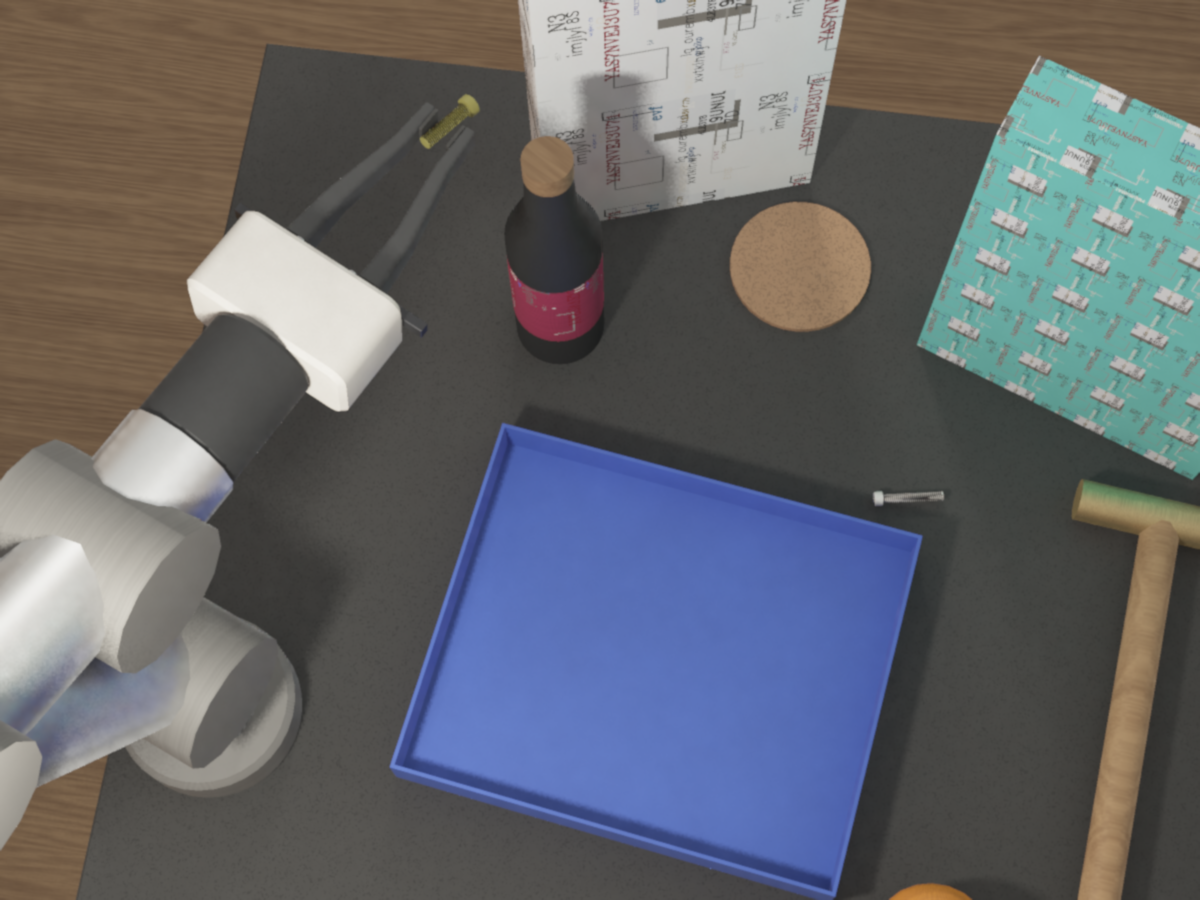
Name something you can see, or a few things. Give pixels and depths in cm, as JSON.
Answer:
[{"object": "bolt", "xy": [905, 497], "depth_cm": 121.4}]

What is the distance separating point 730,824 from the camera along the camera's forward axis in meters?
1.147

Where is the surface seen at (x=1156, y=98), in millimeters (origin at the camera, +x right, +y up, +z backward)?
(622, 393, -2074)

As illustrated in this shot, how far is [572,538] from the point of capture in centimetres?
121.1

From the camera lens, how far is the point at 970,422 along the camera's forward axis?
1.238 m

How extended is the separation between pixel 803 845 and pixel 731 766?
0.065 m

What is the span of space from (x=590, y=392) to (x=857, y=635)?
0.241 metres

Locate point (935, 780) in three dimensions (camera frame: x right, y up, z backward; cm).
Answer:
(20.9, -20.6, -115.7)

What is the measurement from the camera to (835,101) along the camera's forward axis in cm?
207.8

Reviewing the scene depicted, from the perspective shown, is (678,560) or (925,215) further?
(925,215)

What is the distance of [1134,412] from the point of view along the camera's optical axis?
1181 millimetres

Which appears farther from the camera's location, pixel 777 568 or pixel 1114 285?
pixel 777 568

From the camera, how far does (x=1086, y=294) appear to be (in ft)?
3.555

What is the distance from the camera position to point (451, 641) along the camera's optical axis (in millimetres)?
1188

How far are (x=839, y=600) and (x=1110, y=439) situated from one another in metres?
0.215

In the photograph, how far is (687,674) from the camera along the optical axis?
1.179 m

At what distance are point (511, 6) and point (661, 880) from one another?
126.0 centimetres
